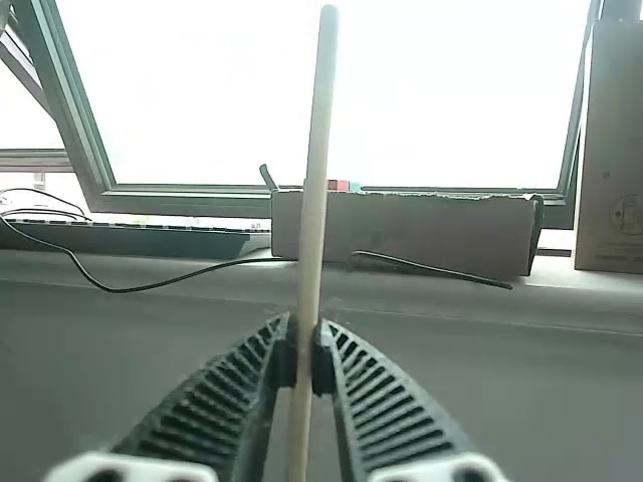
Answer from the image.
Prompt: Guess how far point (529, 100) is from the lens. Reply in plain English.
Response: The scene depth at point (529, 100) is 603 millimeters.

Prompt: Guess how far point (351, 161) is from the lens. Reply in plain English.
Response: The scene depth at point (351, 161) is 700 millimeters.

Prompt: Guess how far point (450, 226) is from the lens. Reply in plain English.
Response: The scene depth at point (450, 226) is 292 millimeters.

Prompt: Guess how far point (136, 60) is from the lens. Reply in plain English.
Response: The scene depth at point (136, 60) is 704 millimeters.

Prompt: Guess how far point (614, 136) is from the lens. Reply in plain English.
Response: The scene depth at point (614, 136) is 333 millimeters.

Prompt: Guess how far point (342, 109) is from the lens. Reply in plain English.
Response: The scene depth at point (342, 109) is 664 millimeters.

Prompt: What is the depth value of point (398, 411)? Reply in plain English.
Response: Point (398, 411) sits 91 millimeters from the camera.

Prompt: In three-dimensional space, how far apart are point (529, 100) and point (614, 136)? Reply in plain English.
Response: Point (529, 100) and point (614, 136) are 296 millimeters apart.

